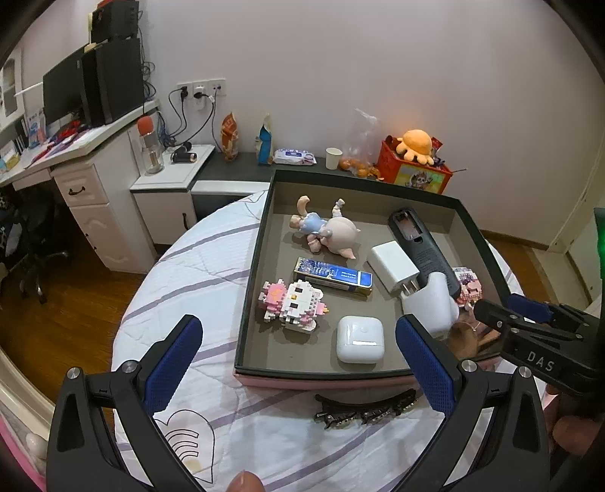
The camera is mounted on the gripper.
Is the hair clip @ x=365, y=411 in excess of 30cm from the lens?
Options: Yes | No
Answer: No
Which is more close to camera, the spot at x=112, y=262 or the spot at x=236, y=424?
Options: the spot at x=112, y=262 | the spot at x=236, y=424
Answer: the spot at x=236, y=424
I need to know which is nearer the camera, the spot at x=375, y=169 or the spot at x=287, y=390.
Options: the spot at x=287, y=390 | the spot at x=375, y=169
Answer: the spot at x=287, y=390
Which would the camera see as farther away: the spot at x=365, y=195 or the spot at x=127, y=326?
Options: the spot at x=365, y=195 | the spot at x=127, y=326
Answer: the spot at x=365, y=195
